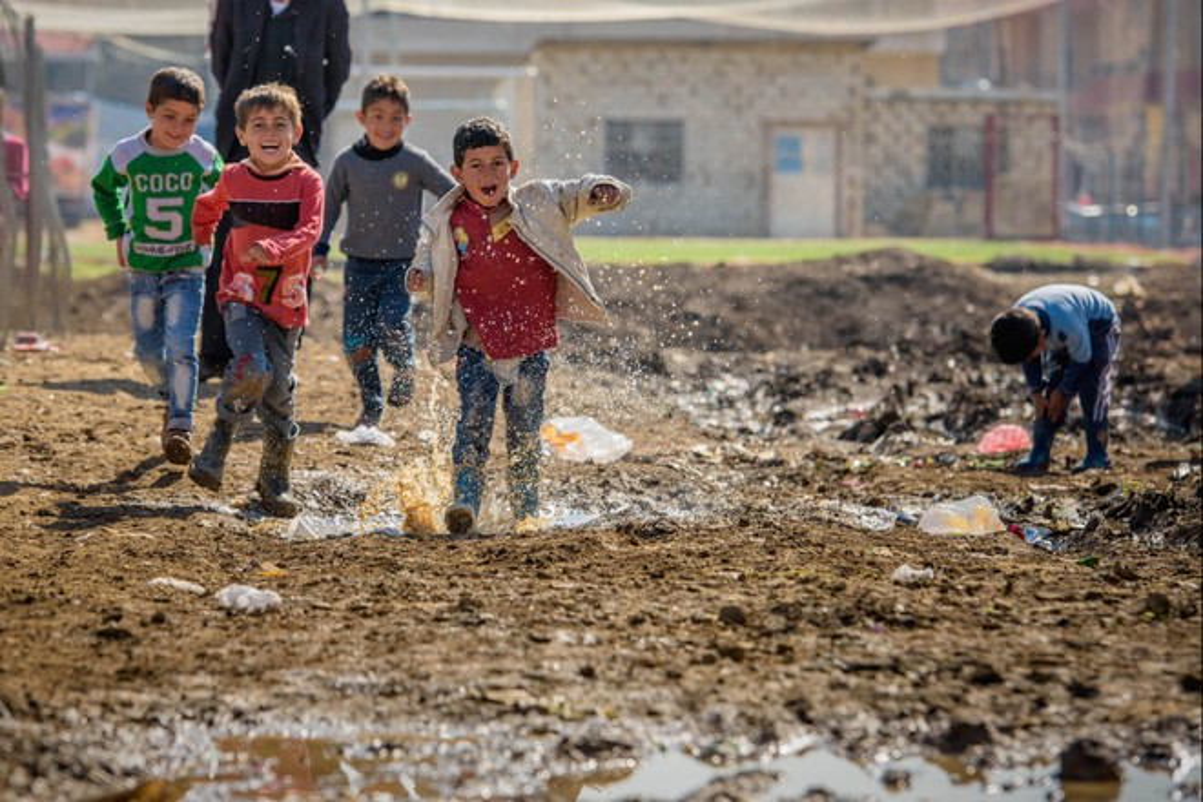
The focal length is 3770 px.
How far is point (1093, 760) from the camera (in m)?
8.79
